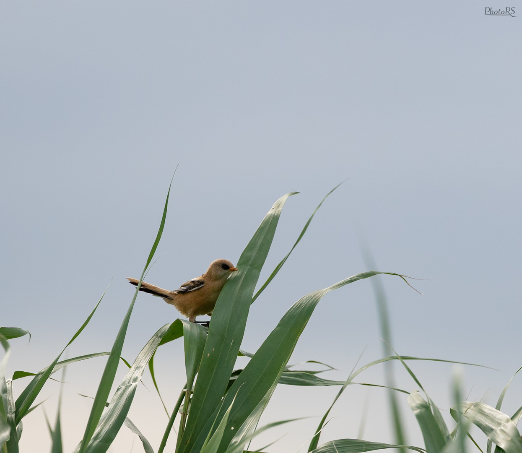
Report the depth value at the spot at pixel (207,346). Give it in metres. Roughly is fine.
0.70 m
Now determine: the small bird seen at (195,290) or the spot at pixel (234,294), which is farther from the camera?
the small bird seen at (195,290)
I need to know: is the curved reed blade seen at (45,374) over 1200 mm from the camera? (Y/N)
N
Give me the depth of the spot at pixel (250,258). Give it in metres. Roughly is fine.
0.76 m
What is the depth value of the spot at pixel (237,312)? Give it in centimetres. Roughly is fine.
72 cm
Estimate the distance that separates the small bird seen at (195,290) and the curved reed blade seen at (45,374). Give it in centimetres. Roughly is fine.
28 cm
